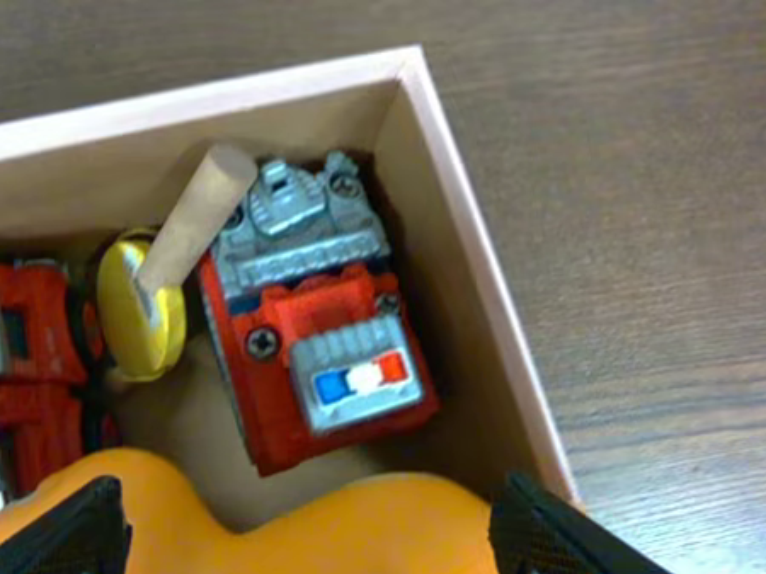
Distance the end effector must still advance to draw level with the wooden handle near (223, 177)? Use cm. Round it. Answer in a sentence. The gripper's remaining advance to be level with the wooden handle near (223, 177) is 8 centimeters.
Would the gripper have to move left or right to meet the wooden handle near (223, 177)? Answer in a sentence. Compared with the jaws, the wooden handle near (223, 177) is off to the left.
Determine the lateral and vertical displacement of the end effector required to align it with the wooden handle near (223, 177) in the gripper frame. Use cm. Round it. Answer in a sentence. To line the gripper up with the wooden handle near (223, 177) in its own frame, it should move 2 centimeters left and 4 centimeters up.
